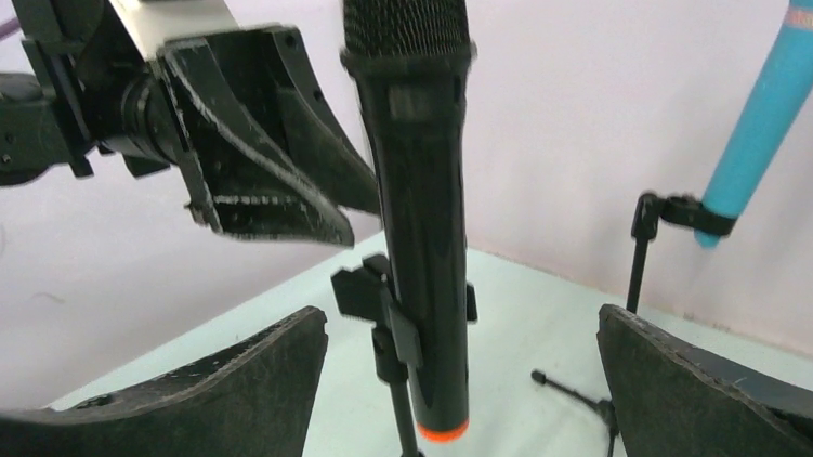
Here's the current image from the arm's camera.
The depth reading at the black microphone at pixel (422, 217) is 19.1 centimeters.
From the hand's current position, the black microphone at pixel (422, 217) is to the left.
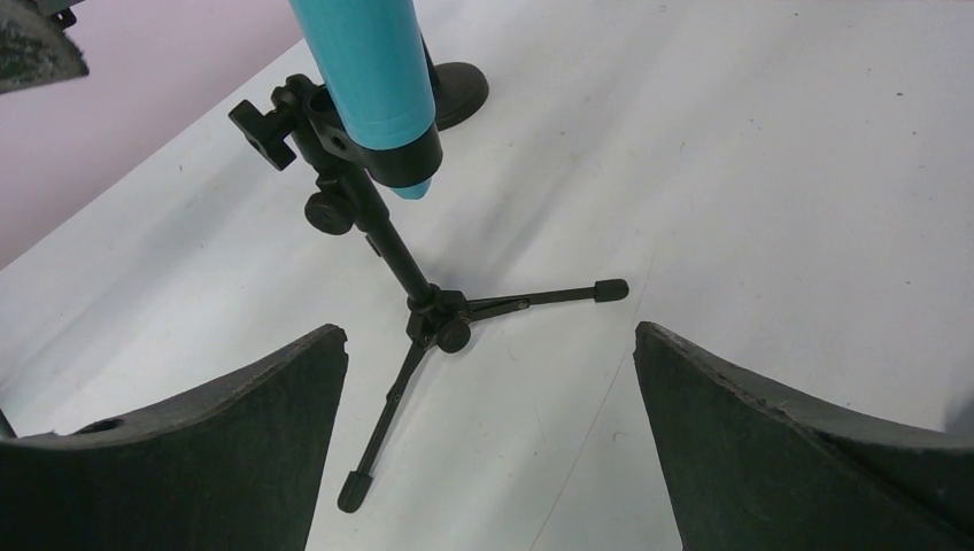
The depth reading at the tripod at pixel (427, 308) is 30.3 centimeters.
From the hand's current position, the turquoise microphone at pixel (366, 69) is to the left.
